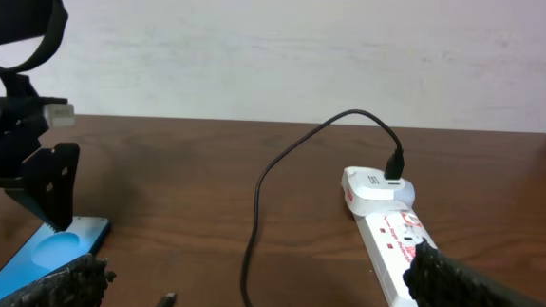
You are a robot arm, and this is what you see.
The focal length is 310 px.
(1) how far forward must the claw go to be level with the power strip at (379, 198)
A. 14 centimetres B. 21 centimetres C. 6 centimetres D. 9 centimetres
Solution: B. 21 centimetres
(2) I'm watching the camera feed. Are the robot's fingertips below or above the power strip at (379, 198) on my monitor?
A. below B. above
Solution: A. below
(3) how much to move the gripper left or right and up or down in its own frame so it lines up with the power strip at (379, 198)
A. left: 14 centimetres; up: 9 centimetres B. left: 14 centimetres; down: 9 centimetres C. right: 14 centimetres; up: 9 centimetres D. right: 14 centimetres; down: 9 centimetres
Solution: D. right: 14 centimetres; down: 9 centimetres
